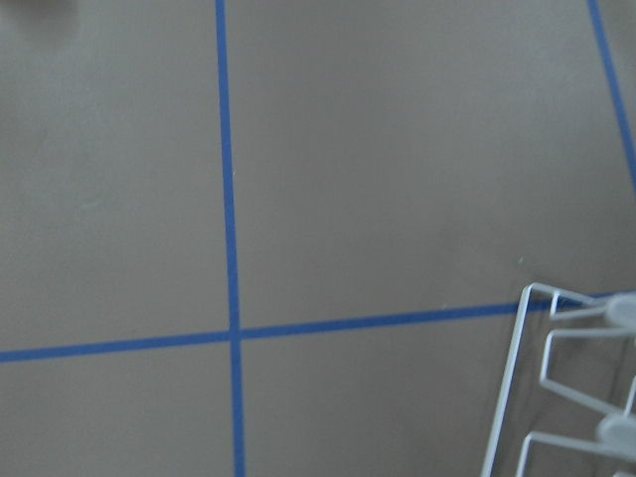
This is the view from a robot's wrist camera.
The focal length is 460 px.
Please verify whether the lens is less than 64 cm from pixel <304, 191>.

yes

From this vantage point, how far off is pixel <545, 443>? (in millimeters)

405 mm

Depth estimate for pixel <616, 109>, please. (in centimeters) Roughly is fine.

47 cm

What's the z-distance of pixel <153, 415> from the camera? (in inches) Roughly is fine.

17 in

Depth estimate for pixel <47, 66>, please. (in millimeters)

503 mm

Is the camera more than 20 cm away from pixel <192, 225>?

yes

